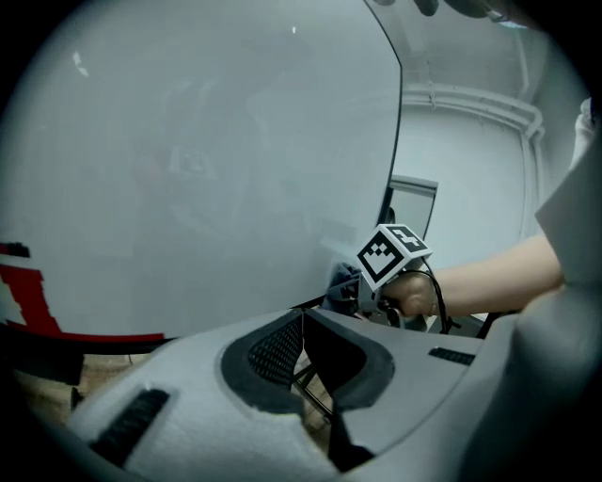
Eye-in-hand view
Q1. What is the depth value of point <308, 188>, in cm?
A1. 18.3 cm

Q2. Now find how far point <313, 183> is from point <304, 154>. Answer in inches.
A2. 1.6 in

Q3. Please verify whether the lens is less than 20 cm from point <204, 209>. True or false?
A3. true

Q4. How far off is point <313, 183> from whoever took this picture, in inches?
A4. 7.3 in

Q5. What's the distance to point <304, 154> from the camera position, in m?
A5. 0.161 m

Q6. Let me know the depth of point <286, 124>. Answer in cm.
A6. 13.1 cm

